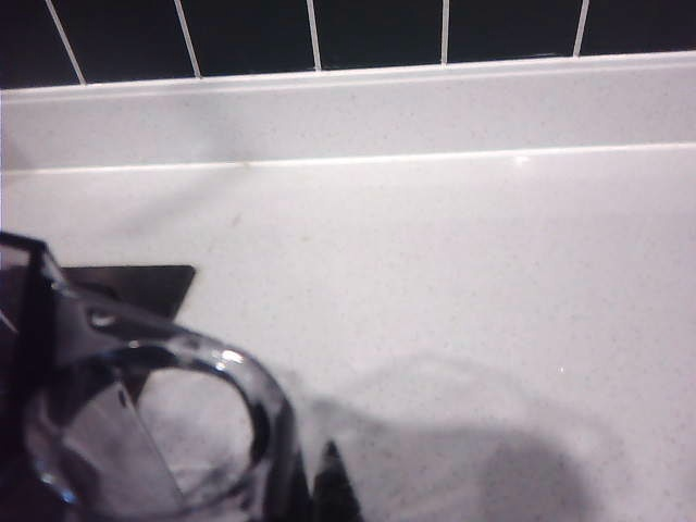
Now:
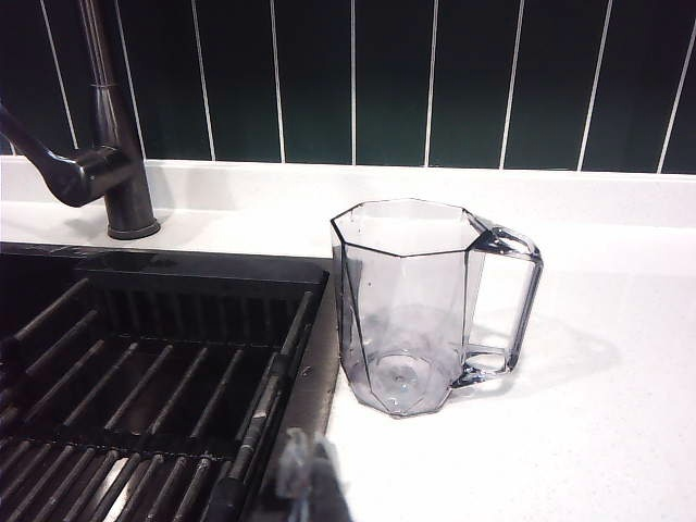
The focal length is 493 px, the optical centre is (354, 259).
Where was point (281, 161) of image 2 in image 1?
[79, 81]
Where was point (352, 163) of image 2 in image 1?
[196, 74]
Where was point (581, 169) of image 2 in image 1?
[579, 52]
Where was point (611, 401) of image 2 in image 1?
out of view
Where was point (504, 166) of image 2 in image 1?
[448, 59]
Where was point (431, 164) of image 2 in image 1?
[325, 68]
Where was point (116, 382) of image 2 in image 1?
out of view
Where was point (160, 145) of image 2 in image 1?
out of view
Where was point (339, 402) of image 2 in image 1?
out of view
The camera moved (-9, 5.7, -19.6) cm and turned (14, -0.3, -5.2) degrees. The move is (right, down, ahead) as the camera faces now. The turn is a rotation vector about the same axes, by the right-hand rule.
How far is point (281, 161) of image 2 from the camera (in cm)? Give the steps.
In image 1: (79, 81)
Lens distortion: small
Without the rotation = (79, 81) rotated by (-14, 0.3, 5.2) degrees = (110, 187)
Shift in x = 110 - 281 = -171 px
Pixels from centre = 110 - 354 = -244 px
Depth = (focal length * move right - pixels from centre * move ahead) / shift = (493 * (-9) - (-244) * (-19.6)) / (-171) = (-4437 - 4782.4) / (-171) = -9219.4 / (-171) = 53.9 cm
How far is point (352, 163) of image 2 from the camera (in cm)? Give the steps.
In image 1: (196, 74)
Lens distortion: small
Without the rotation = (196, 74) rotated by (-14, 0.3, 5.2) degrees = (219, 190)
Shift in x = 219 - 352 = -133 px
Pixels from centre = 219 - 354 = -135 px
Depth = (focal length * move right - pixels from centre * move ahead) / shift = (493 * (-9) - (-135) * (-19.6)) / (-133) = (-4437 - 2646) / (-133) = -7083 / (-133) = 53.3 cm
